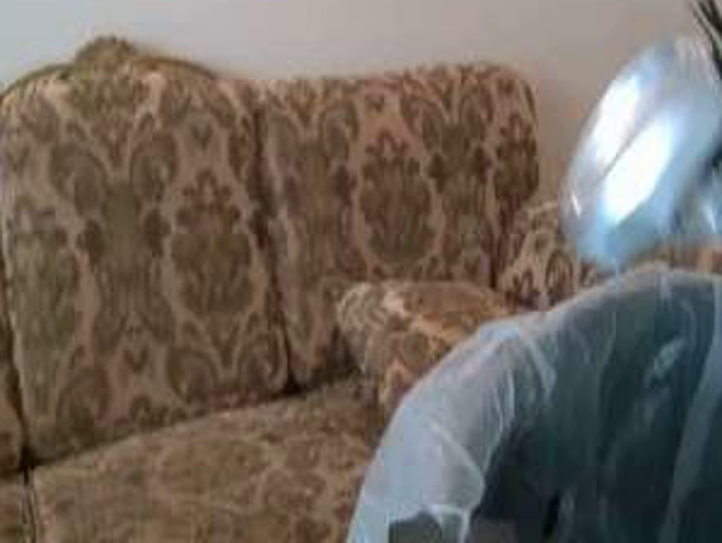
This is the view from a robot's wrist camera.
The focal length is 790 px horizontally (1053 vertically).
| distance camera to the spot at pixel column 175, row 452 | 1.43 metres |
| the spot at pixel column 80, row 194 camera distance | 1.56 metres |
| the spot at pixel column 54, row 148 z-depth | 1.55 metres |
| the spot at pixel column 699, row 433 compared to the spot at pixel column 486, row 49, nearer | the spot at pixel column 699, row 433 |
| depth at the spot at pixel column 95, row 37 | 1.82 metres |
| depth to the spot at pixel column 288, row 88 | 1.79 metres |
